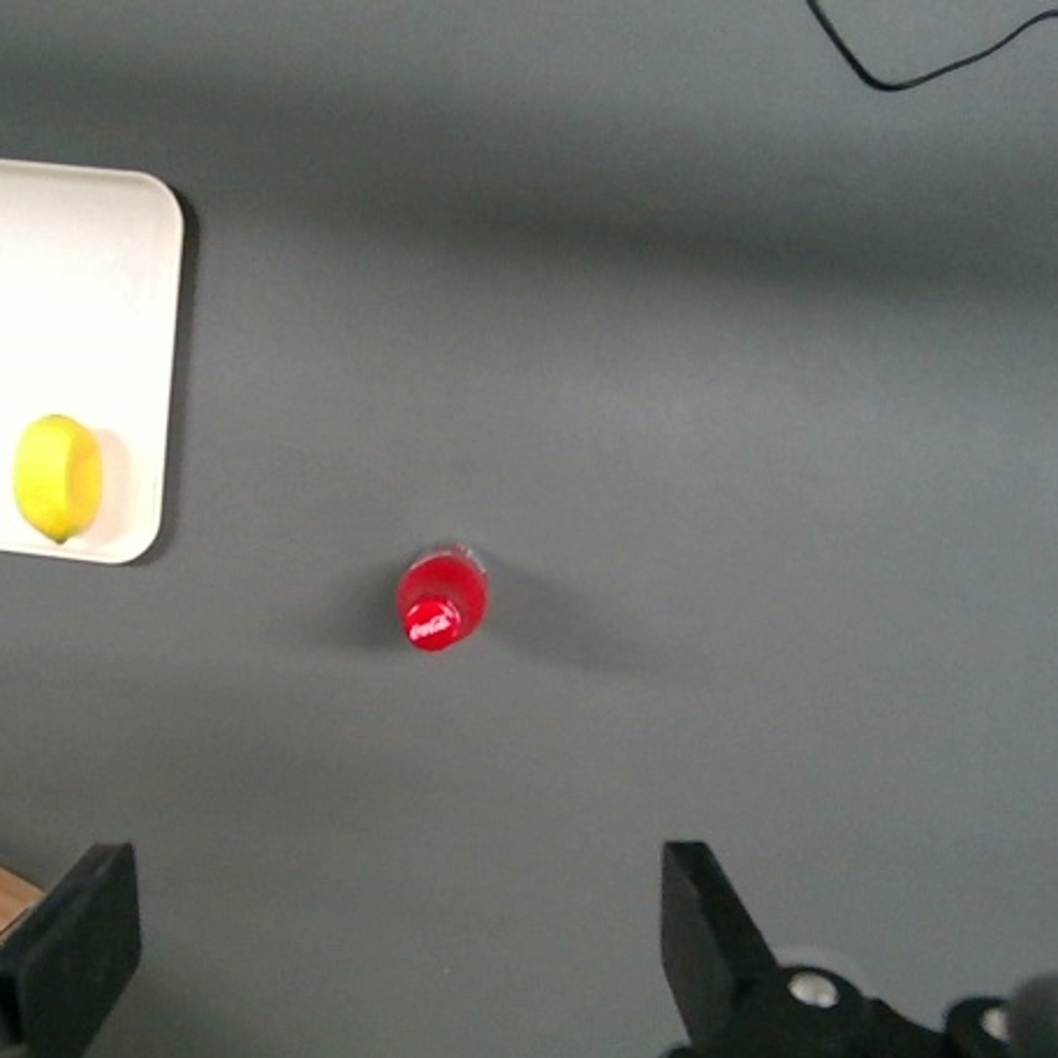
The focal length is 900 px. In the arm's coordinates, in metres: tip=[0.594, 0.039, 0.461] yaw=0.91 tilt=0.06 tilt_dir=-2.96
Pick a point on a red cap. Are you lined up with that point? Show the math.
Red cap: at (443, 591)
Going straight down, the gripper lands at: (456, 608)
Gap right in the picture ≈ -0.008 m
Gap up in the picture ≈ 0.007 m
Picture right, in the arm's axes = (cos(yaw), sin(yaw)) = (cos(0.91), sin(0.91)) = (0.614, 0.790)
Picture up, in the arm's axes = (-sin(yaw), cos(yaw)) = (-0.790, 0.614)
Move = gap right × picture right + gap up × picture up = -0.008 × (0.614, 0.790) + 0.007 × (-0.790, 0.614) = (-0.010, -0.002) m
Target = tip + move = (0.594, 0.039) + (-0.010, -0.002) = (0.584, 0.037) m
Length of the move = √((-0.010)² + (-0.002)²) = 0.010 m
Lined up (within 0.02 m)? 0.010 < 0.02, so yes
